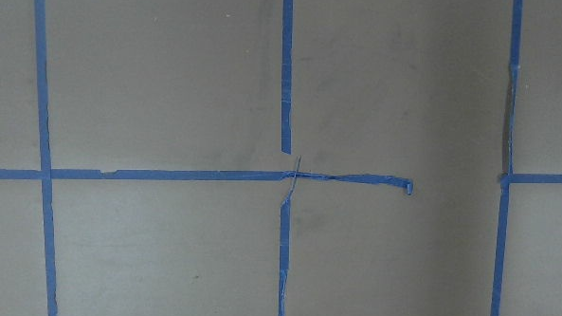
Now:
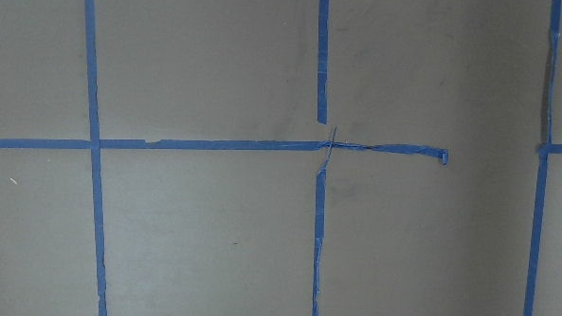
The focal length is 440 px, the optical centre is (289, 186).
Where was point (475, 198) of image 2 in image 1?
[439, 228]
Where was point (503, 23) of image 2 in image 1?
[465, 55]
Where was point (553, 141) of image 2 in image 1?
[515, 171]
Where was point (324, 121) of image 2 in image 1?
[288, 151]
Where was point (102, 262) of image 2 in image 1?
[54, 299]
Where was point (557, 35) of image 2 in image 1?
[517, 67]
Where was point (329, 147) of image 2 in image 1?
[293, 177]
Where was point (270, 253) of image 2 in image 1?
[233, 287]
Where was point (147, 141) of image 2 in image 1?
[102, 172]
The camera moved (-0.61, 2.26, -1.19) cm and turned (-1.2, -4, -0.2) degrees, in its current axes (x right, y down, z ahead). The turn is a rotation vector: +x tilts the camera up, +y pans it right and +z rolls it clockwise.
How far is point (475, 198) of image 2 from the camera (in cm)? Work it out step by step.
Match in image 1: (439, 228)
Lens distortion: small
Corrected for the turn = (439, 228) rotated by (1.2, 4, 0.2) degrees = (474, 220)
Disparity in y = 220 - 198 = 22 px
Pixels from centre = 220 - 186 = 34 px
Depth = (focal length * move down - pixels from centre * move ahead) / disparity = (440 * 2.26 - 34 * (-1.19)) / 22 = (994.4 - (-40.46)) / 22 = 1034.86 / 22 = 47.0 cm
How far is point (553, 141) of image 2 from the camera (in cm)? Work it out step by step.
Match in image 1: (515, 171)
Lens distortion: small
Corrected for the turn = (515, 171) rotated by (1.2, 4, 0.2) degrees = (556, 162)
Disparity in y = 162 - 141 = 21 px
Pixels from centre = 162 - 186 = -24 px
Depth = (focal length * move down - pixels from centre * move ahead) / disparity = (440 * 2.26 - (-24) * (-1.19)) / 21 = (994.4 - 28.56) / 21 = 965.84 / 21 = 46.0 cm
